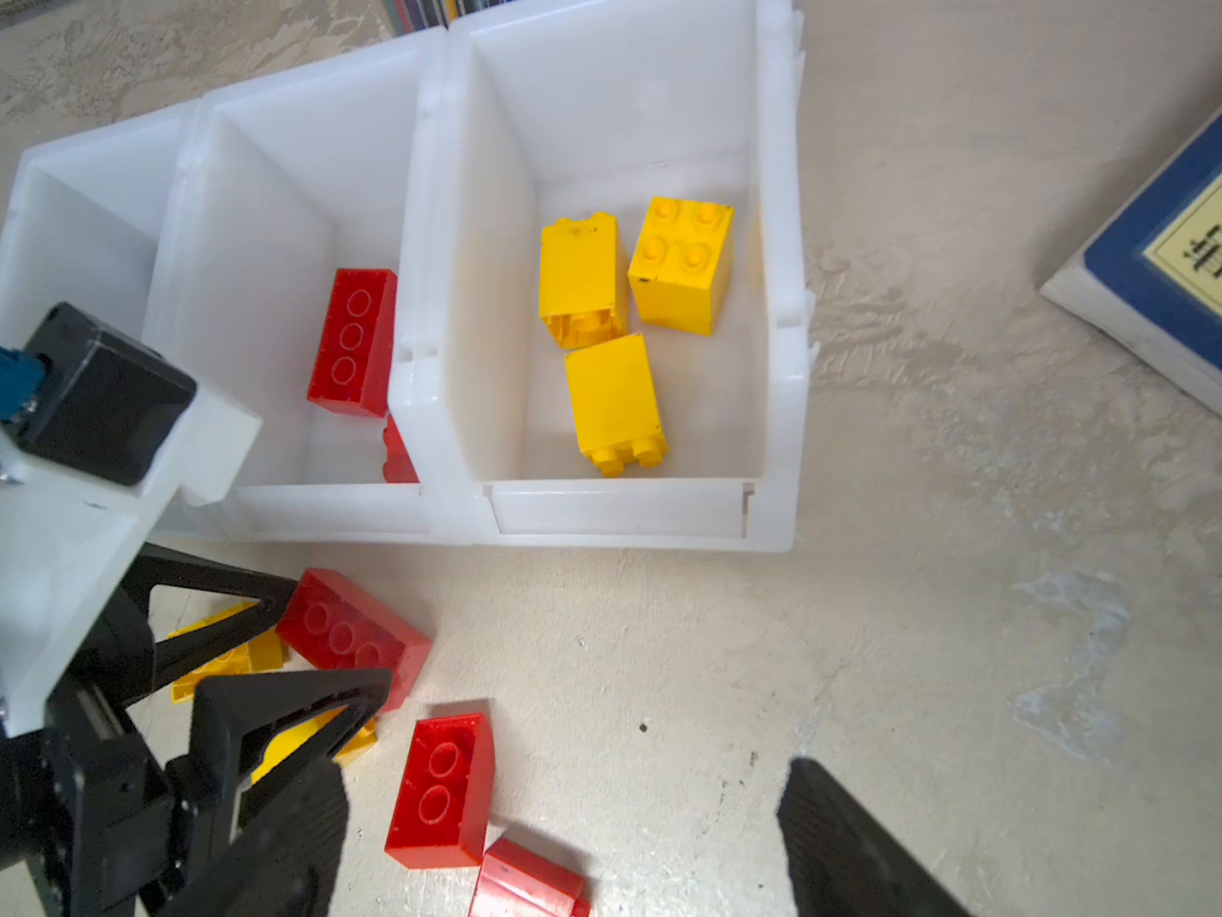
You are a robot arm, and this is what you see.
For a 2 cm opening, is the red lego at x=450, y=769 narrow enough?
no

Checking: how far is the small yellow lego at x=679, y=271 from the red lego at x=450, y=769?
around 20.2 cm

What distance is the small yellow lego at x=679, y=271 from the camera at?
around 20.5 cm

